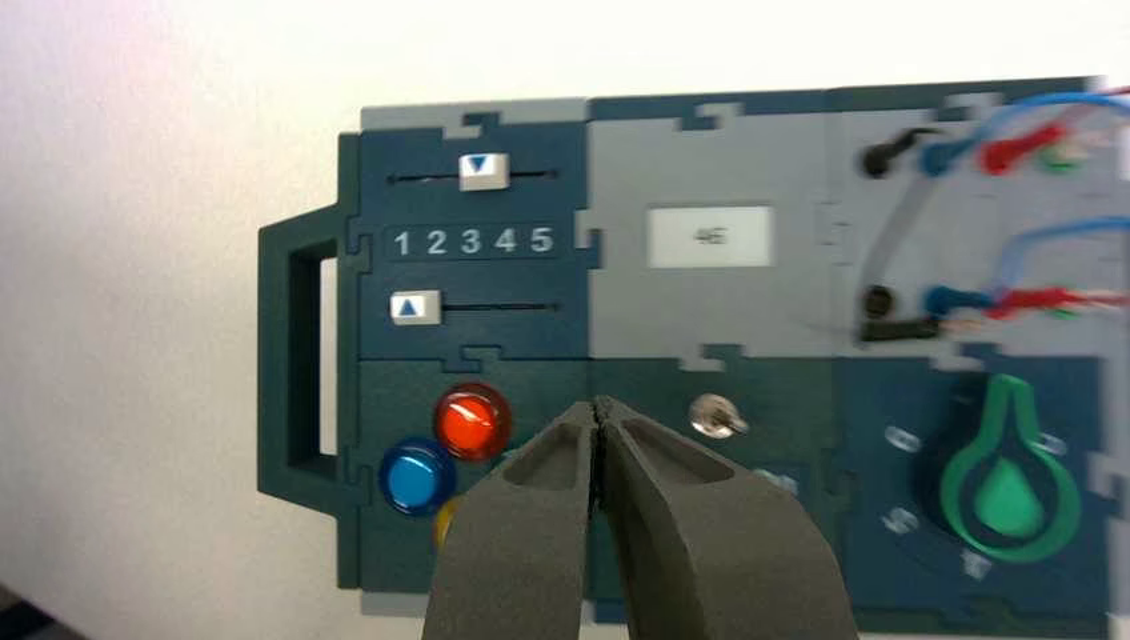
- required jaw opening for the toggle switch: 2.0 cm
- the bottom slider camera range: 22.8 cm
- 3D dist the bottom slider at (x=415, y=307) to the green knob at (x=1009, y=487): 22.8 cm
